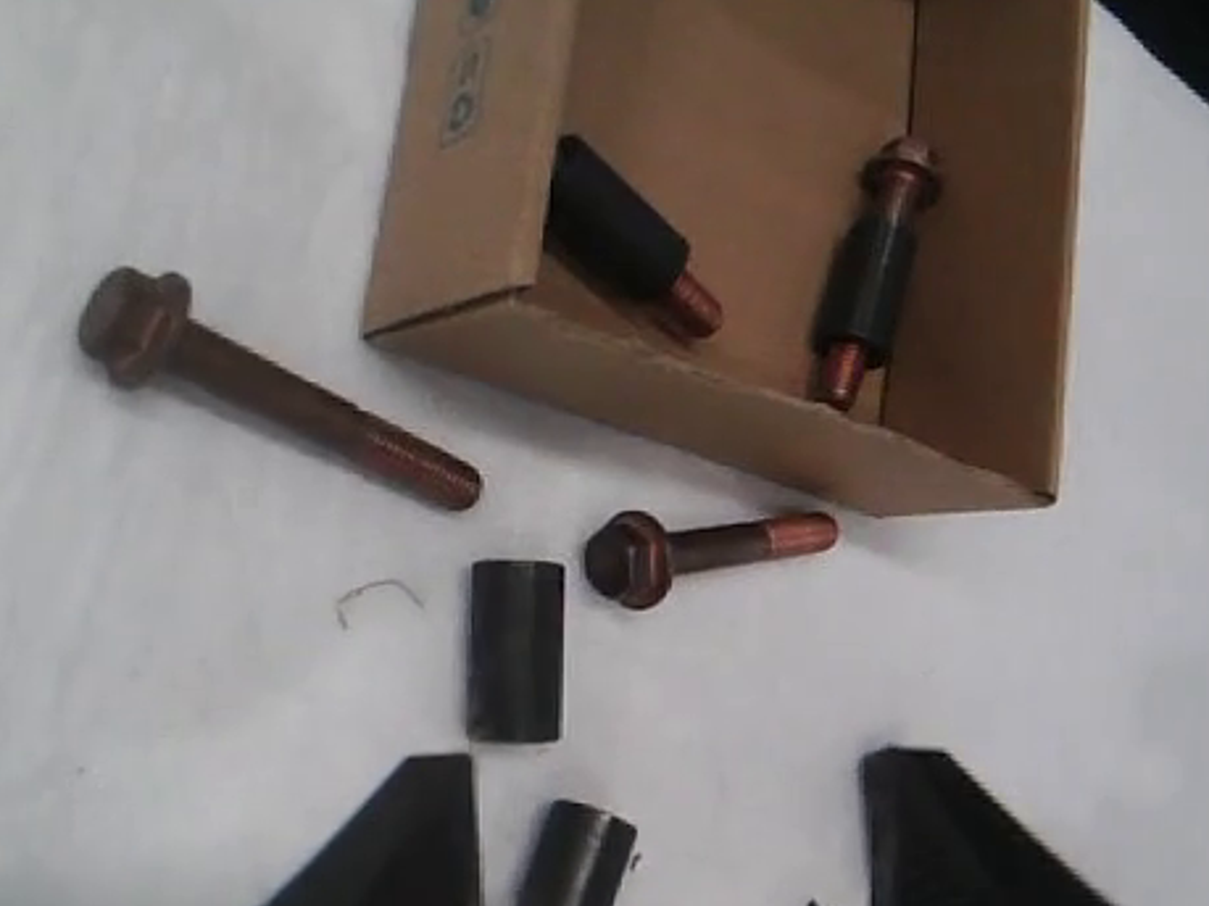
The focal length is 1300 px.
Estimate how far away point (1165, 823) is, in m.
0.406
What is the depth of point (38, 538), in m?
0.200
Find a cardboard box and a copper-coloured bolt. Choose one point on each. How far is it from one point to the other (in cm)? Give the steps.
Cardboard box: at (738, 61), depth ≈ 30.7 cm
Copper-coloured bolt: at (902, 175), depth ≈ 32.4 cm
Difference across the image ≈ 4.7 cm
Depth difference = 32.4 − 30.7 = 1.7 cm
Straight-line distance = √(difference across the image² + depth difference²) = √(4.7² + 1.7²) = 5.0 cm
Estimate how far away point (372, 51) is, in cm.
24.6
